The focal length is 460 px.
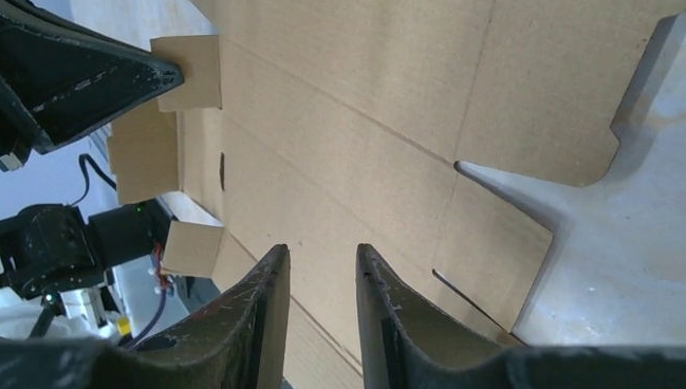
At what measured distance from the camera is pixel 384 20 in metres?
0.168

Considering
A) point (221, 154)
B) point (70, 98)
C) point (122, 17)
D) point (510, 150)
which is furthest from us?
point (122, 17)

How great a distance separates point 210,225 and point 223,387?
341 mm

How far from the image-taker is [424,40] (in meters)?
0.157

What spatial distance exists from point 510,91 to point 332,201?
4.46 inches

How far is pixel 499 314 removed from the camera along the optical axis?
16.6cm

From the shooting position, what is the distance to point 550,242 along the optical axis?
142mm

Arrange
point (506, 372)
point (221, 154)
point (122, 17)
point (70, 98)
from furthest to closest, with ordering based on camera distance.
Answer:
1. point (122, 17)
2. point (221, 154)
3. point (70, 98)
4. point (506, 372)

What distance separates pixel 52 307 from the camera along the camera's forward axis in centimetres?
141.6

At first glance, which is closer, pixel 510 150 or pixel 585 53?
pixel 585 53

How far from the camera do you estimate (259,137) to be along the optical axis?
27.1 centimetres

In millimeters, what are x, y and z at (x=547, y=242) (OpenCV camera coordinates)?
(63, 15, 143)

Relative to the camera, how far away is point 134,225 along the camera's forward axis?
1.631ft

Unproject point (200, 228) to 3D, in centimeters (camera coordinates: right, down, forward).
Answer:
(-11.7, 2.8, 37.1)

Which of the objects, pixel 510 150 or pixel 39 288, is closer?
pixel 510 150

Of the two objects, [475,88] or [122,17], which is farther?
[122,17]

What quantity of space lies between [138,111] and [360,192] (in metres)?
0.223

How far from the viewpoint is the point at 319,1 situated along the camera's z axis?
192 millimetres

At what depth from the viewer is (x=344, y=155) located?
0.211 metres

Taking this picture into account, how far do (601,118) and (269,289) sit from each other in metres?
0.095

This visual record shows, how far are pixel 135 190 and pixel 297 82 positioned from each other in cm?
21.9

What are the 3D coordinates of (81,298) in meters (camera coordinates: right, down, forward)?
(-0.792, 0.316, 1.365)

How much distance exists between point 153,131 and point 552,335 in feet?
1.045
